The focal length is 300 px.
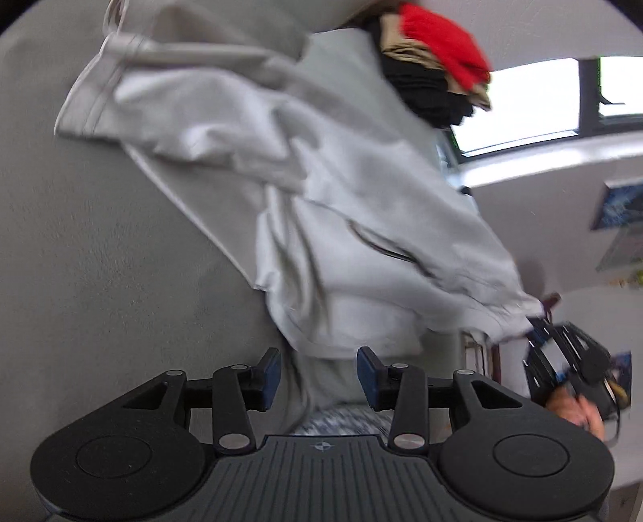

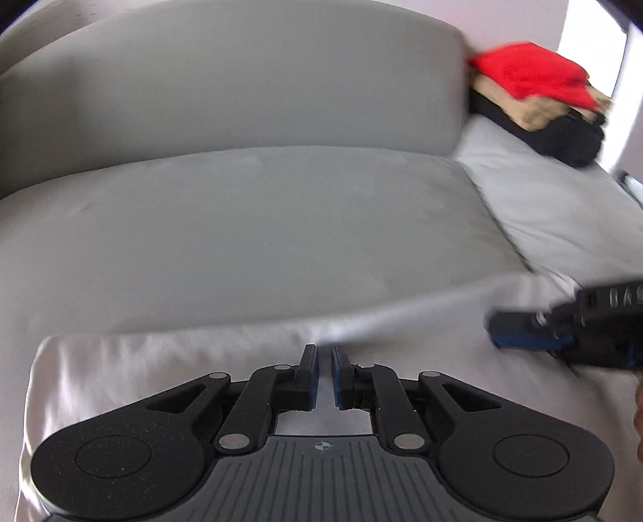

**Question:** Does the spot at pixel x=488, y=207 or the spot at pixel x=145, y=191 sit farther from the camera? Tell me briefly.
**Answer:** That would be the spot at pixel x=488, y=207.

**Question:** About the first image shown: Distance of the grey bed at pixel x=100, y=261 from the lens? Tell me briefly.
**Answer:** Its depth is about 9.8 centimetres.

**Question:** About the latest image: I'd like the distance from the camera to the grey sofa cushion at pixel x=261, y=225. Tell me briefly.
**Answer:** It's roughly 23.2 centimetres from the lens.

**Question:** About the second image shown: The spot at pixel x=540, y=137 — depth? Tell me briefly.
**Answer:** It's 31.7 centimetres away.

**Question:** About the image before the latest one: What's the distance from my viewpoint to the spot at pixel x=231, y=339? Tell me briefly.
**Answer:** Maybe 14.9 centimetres.

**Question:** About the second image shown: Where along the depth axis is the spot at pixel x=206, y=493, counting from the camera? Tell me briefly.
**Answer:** That's 4.2 centimetres.

